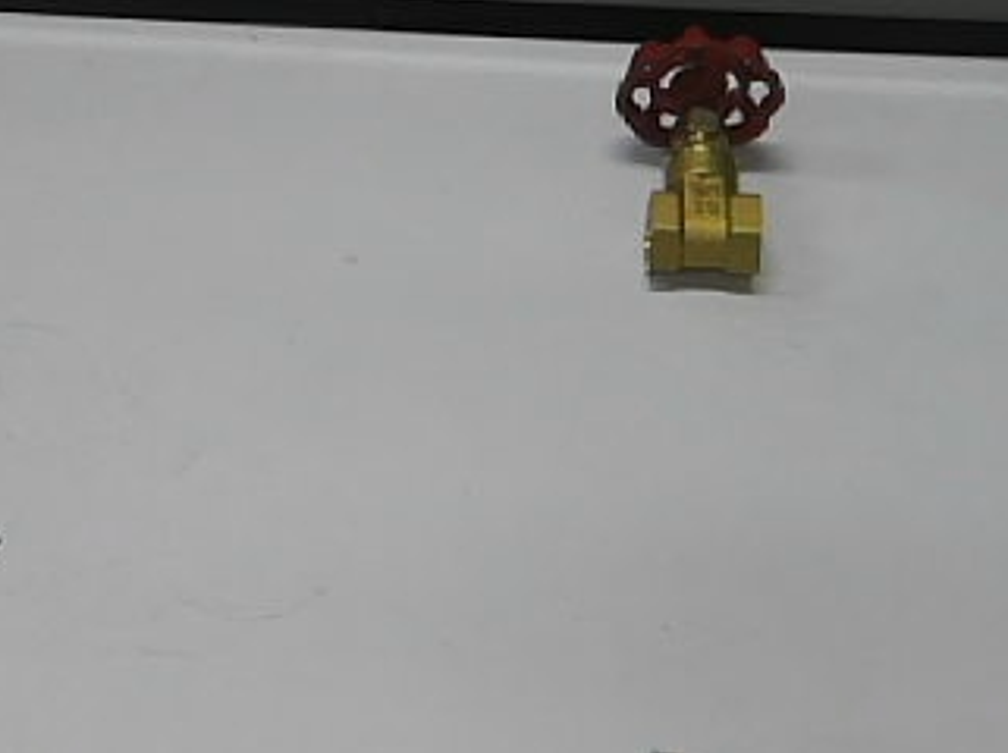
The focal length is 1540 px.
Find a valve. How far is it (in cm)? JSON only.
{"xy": [701, 95], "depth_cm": 48.4}
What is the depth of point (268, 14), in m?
0.54
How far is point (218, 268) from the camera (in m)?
0.46
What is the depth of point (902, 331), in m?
0.47
